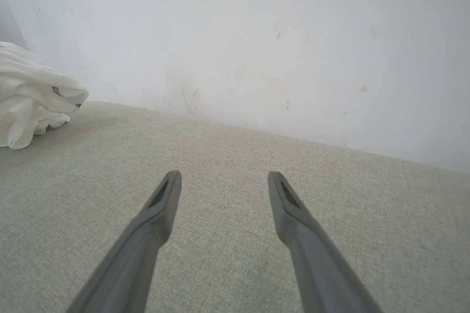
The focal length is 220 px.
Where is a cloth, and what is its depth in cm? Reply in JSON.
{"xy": [9, 95], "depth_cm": 28.0}
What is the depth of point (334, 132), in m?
0.44
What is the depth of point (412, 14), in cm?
29.8
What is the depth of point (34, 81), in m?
0.29
